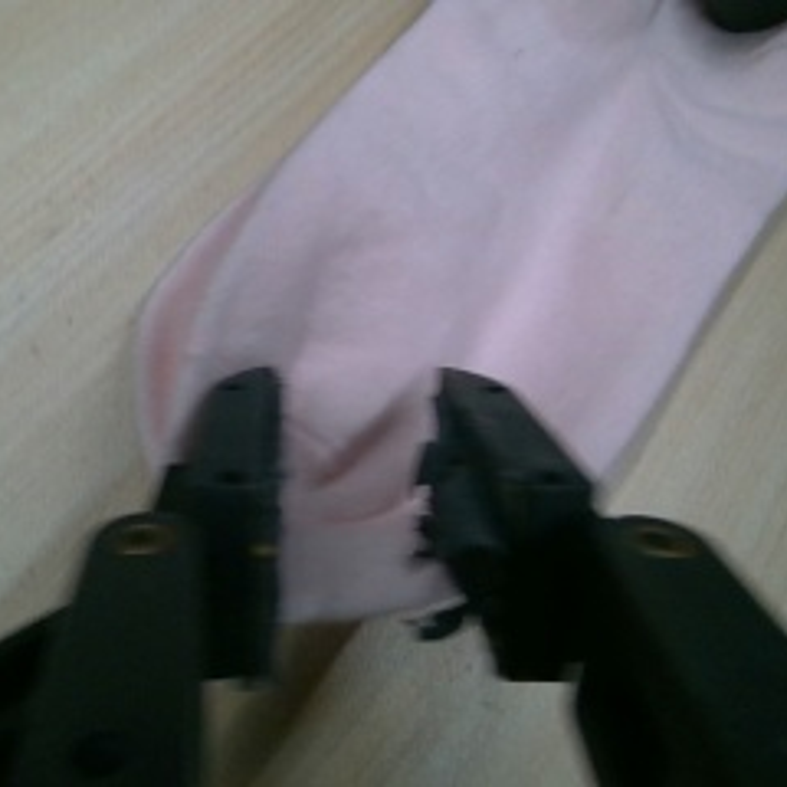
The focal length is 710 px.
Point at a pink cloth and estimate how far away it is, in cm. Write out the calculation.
Position in the image: (500, 227)
Opposite edges: (349, 98), (652, 406)
Size in the image = sqrt((652 - 349)**2 + (406 - 98)**2) = 432 px
Physical size ~ 7.9 cm
Distance = focal length * physical size / size in the image = 710 * 7.9 / 432 = 13.0 cm
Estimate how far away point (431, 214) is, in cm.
12.3
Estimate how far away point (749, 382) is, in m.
0.140
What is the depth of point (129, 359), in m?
0.121
